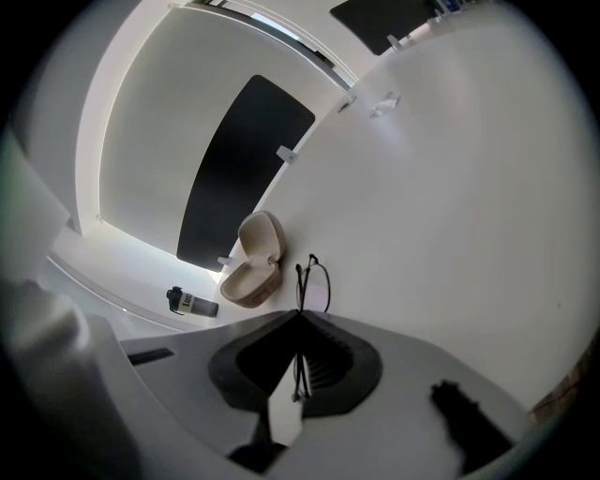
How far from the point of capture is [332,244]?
14.4 cm

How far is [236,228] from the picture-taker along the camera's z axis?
0.549 metres

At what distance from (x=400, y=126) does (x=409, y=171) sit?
0.078 metres

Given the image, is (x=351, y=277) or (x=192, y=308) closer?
(x=351, y=277)

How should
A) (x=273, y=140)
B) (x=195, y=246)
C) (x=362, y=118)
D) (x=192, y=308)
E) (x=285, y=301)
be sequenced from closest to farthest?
(x=285, y=301) < (x=362, y=118) < (x=273, y=140) < (x=192, y=308) < (x=195, y=246)

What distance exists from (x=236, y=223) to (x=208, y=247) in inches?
7.43

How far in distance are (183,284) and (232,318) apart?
0.680m

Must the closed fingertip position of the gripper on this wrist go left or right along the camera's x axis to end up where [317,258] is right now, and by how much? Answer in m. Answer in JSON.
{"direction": "right", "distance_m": 0.025}

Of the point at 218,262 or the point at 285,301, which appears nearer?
the point at 285,301

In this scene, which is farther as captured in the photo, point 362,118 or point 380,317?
point 362,118

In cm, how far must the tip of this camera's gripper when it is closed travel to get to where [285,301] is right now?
6.9

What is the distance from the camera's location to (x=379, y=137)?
142 mm

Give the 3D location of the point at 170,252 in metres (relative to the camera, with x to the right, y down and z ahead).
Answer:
(-0.831, 0.090, 0.713)

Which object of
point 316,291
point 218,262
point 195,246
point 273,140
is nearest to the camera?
point 316,291

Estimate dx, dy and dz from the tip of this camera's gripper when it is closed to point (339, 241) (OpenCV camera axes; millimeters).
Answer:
(46, -50, 31)

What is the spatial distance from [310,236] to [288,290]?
0.244 feet

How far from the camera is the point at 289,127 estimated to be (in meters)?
0.380

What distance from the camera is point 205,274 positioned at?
0.861 meters

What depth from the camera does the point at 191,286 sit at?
0.740 m

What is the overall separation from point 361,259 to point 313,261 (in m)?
0.061

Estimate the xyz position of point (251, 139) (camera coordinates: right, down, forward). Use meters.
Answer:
(-0.153, -0.310, 0.377)

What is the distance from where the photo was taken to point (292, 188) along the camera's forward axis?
12.36 inches

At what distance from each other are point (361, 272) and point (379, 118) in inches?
8.55

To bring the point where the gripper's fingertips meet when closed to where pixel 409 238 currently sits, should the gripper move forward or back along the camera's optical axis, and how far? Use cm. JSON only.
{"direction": "back", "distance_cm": 2.3}

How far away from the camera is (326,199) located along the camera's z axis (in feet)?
0.605

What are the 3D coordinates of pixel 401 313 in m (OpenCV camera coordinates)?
(0.061, 0.045, 0.069)

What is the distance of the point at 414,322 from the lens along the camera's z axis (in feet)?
0.200
